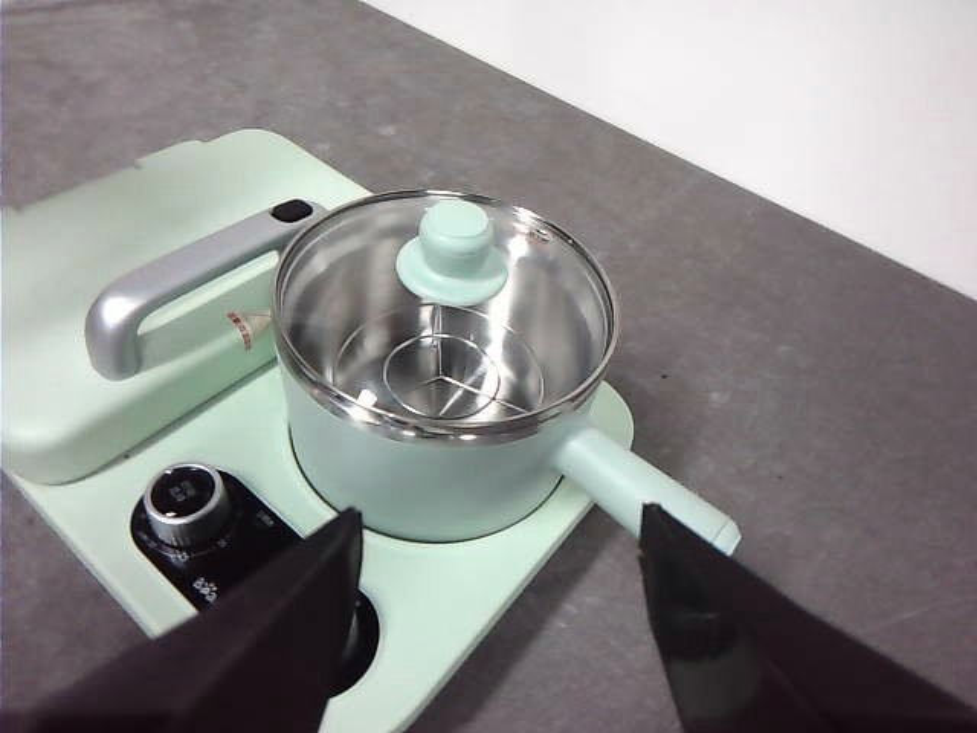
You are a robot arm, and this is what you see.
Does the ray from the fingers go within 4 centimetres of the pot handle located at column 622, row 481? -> no
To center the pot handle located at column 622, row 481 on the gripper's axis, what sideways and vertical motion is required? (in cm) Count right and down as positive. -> [5.2, 8.2]
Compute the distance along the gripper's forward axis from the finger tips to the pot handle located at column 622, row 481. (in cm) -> 15.3
